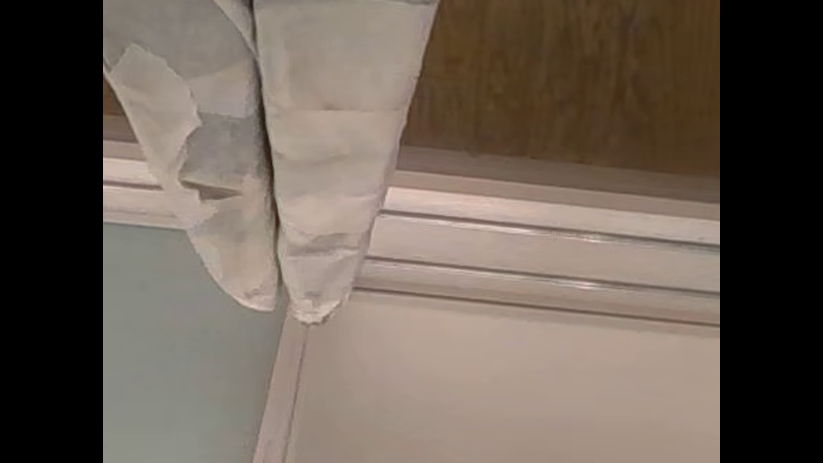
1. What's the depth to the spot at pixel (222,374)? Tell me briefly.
54.9 centimeters or so.
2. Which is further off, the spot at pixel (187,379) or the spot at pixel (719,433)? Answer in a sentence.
My answer is the spot at pixel (719,433).
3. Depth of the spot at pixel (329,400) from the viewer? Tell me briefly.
Around 73.9 centimeters.
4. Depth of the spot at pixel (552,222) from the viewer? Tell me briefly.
Somewhere near 69.0 centimeters.
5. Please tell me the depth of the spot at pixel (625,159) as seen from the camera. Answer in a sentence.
I'd estimate 71.6 centimeters.
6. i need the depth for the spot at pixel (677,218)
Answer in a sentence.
It's about 68.5 centimeters away.
